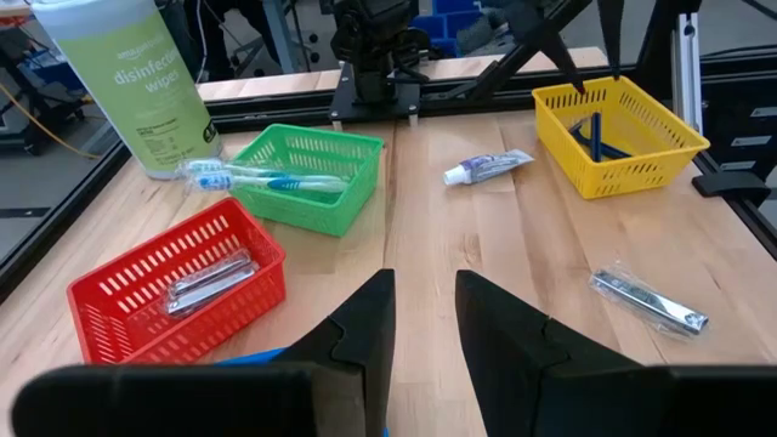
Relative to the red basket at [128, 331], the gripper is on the right.
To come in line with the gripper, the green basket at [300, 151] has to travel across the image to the right.
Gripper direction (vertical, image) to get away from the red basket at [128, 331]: up.
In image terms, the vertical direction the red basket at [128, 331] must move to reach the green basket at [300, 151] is up.
